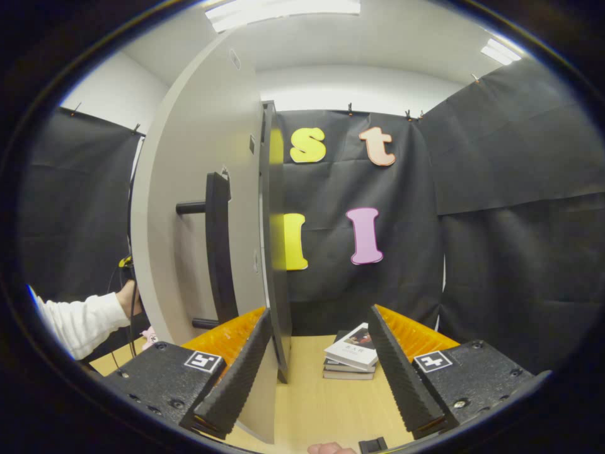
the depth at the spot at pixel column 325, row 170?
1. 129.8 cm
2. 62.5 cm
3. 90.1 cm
3
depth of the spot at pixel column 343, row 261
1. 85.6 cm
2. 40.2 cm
1
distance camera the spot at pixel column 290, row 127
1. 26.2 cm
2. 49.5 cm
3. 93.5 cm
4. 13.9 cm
3
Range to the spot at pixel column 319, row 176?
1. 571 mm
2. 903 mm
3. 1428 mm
2
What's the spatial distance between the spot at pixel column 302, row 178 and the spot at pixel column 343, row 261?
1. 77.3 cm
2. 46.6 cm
2
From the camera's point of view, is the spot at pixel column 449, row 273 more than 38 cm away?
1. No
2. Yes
2
